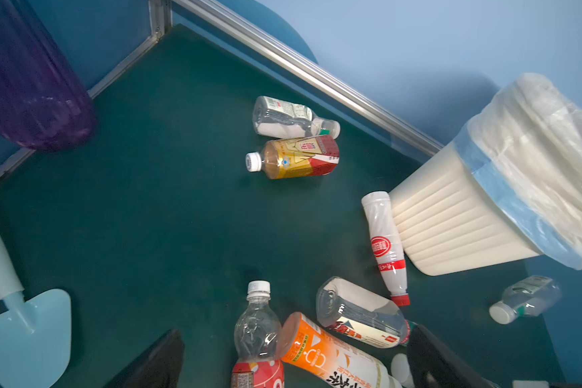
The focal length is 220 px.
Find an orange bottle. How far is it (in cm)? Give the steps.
Location: (297, 156)
Edge pixels: (245, 162), (339, 153)
Size in pixels = √((339 − 245)² + (162 − 153)²) = 94 px
True size ≈ 17.9 cm
Depth = focal length × true size ÷ size in pixels = 220 × 17.9 ÷ 94 = 41.9 cm
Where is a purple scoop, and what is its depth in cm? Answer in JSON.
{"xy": [34, 100], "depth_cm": 25.4}
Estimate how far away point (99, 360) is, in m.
0.240
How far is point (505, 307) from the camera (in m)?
0.497
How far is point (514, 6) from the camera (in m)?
0.389
